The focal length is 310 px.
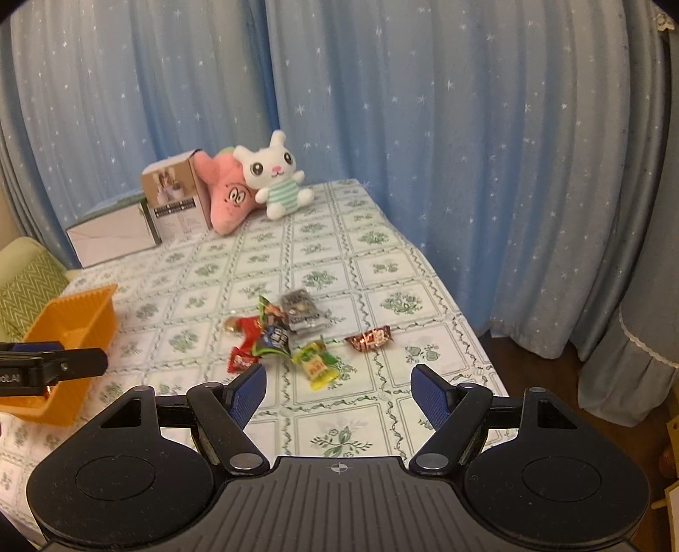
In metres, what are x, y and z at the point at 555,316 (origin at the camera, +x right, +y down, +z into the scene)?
(0.837, 0.088, 1.017)

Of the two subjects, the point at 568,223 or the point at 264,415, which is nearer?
the point at 264,415

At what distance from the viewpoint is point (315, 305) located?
436 millimetres

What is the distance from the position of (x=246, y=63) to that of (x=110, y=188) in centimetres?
74.4

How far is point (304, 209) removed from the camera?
0.711 m

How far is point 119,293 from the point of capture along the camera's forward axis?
53.8 cm

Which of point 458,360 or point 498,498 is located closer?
point 498,498

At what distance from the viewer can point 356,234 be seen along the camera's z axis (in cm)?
57.3

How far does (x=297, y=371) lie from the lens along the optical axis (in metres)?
0.348

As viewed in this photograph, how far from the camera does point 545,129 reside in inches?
27.66

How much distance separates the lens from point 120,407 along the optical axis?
6.9 cm

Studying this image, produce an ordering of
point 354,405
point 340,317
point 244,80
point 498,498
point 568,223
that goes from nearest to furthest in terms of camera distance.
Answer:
point 498,498 < point 354,405 < point 340,317 < point 244,80 < point 568,223

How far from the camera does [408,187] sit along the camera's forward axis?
0.902 metres

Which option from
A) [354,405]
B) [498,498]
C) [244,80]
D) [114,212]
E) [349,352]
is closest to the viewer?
[498,498]

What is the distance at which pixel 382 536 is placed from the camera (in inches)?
1.53

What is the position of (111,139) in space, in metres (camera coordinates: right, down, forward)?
(-0.805, -0.549, 0.818)

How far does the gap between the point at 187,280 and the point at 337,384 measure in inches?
14.28

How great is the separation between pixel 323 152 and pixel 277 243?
14.44 inches

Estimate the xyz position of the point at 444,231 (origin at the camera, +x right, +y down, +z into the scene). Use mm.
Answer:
(332, -197, 945)

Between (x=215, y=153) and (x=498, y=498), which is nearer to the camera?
(x=498, y=498)

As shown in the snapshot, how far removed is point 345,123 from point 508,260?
0.736 meters

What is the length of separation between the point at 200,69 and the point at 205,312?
76.1 centimetres

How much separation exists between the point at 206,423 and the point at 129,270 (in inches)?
27.66
